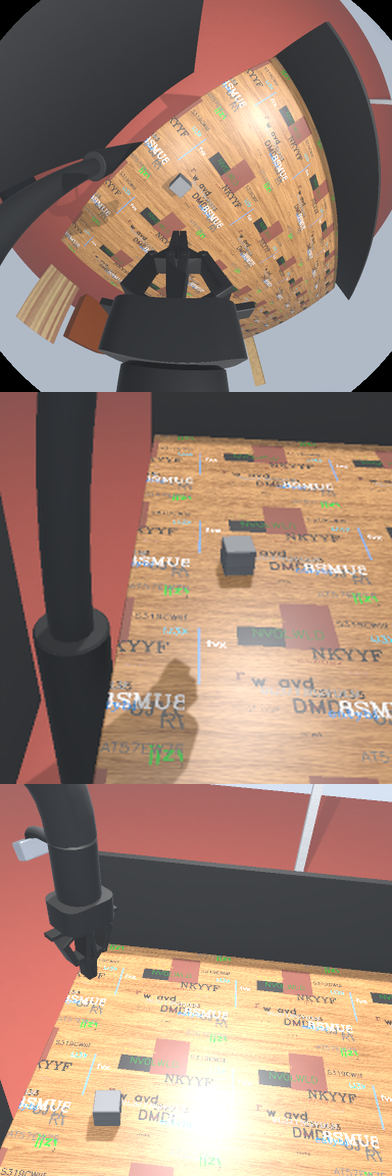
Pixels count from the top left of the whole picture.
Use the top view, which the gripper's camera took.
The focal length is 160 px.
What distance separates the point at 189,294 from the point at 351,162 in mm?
854

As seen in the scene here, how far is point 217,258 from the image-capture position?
541mm

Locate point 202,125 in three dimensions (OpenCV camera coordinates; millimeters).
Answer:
(17, -181, 371)

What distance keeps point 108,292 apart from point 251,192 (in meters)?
2.762

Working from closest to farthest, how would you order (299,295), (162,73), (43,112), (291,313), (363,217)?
(43,112) → (363,217) → (162,73) → (299,295) → (291,313)

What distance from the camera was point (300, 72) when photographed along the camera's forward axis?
0.292 metres

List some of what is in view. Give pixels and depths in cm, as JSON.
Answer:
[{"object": "cube", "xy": [180, 185], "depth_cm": 38.5}]

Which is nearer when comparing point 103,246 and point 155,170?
point 155,170

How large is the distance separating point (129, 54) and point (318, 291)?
1871 mm

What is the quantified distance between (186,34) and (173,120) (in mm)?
557

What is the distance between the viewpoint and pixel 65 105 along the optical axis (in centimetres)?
36.3

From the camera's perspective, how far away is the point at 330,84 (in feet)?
0.741

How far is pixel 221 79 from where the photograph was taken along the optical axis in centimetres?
103.1

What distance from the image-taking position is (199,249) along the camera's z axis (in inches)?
20.40

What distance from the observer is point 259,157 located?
0.409m

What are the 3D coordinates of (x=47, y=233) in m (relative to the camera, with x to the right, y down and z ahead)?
(-2.208, 0.556, 1.506)

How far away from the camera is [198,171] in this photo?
1.366 ft

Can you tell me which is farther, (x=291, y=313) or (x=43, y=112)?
(x=291, y=313)
